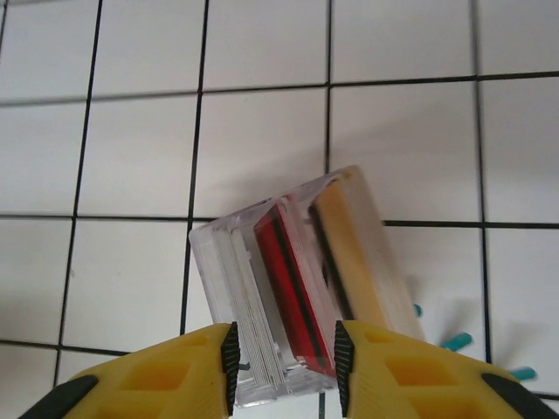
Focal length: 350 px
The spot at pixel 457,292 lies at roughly 21.6 cm from the camera.
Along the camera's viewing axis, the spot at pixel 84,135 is 28.3 cm out.
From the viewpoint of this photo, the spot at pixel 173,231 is 25.7 cm away.
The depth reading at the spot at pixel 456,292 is 21.6 cm.
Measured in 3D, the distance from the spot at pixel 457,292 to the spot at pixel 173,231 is 19.9 cm.
